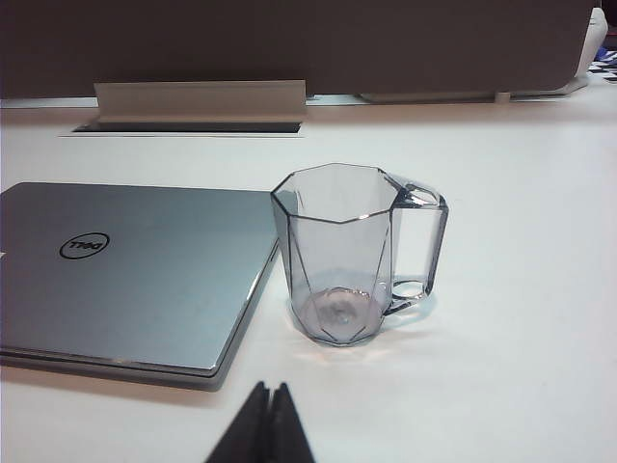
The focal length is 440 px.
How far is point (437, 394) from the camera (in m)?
0.260
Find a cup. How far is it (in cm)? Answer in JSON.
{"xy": [337, 211], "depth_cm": 31.0}
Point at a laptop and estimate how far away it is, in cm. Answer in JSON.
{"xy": [133, 284], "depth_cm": 33.2}
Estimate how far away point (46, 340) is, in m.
0.288
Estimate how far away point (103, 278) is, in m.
0.341
